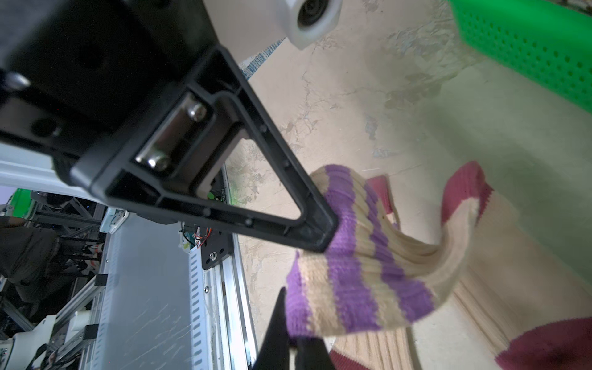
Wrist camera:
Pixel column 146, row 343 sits 39 cm from the camera.
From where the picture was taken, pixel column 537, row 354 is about 14 cm away.
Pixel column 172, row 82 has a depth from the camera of 8 cm.
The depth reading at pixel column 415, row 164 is 22 cm.
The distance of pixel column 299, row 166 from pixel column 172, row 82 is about 5 cm.
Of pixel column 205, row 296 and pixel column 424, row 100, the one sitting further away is pixel column 205, row 296.
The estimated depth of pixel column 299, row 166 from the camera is 8 cm.
